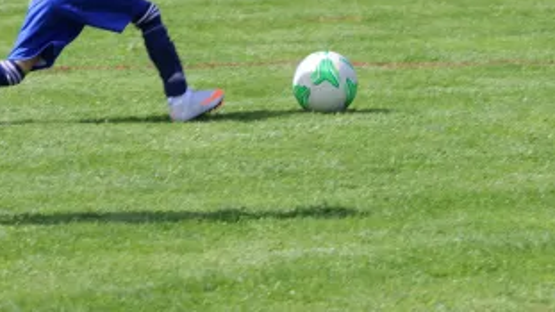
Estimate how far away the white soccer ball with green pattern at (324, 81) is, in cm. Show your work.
Opposite edges: (292, 82), (358, 82)
Real size ≈ 29.1 cm
Size in the image = 358 - 292 = 66 px
Focal length ≈ 3580 px
Depth = focal length · real size / size in the image = 3580 · 29.1 / 66 = 1578.5 cm
